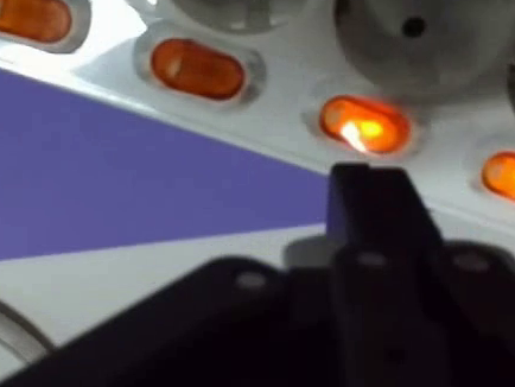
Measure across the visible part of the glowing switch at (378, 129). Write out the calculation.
True size ≈ 2.3 cm
Opposite edges: (320, 110), (412, 141)
Size in the image = √((412 - 320)² + (141 - 110)²) = 97 px
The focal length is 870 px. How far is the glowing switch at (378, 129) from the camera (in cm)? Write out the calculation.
Depth = focal length × true size / size in the image = 870 × 2.3 / 97 = 20.6 cm
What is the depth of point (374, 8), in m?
0.205
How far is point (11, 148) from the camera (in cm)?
25.6
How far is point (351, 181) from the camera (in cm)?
16.0
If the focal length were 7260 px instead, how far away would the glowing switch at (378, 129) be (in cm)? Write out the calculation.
Depth = focal length × true size / size in the image = 7260 × 2.3 / 97 = 172.1 cm
